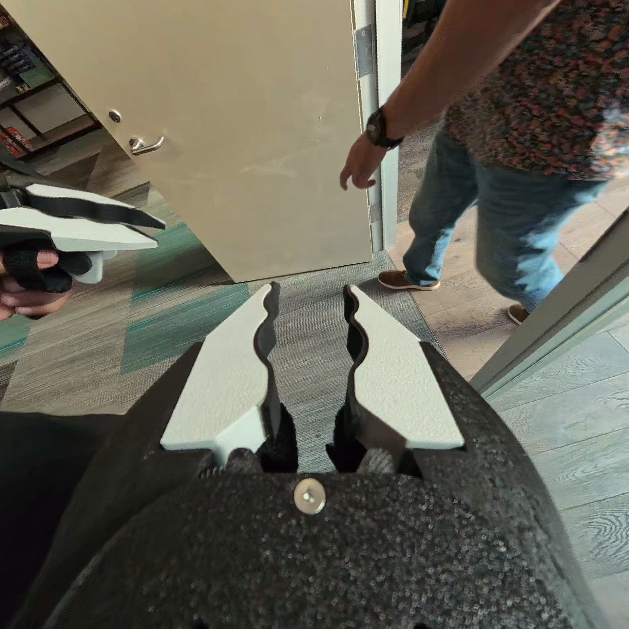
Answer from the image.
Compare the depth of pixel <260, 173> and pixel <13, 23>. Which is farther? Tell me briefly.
Of pixel <260, 173> and pixel <13, 23>, the more distant from the viewpoint is pixel <13, 23>.
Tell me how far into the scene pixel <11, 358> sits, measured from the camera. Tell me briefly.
Pixel <11, 358> appears at a camera distance of 1986 mm.
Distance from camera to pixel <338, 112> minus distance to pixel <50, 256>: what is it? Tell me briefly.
Taking pixel <50, 256> as the reference, pixel <338, 112> is farther away by 728 mm.
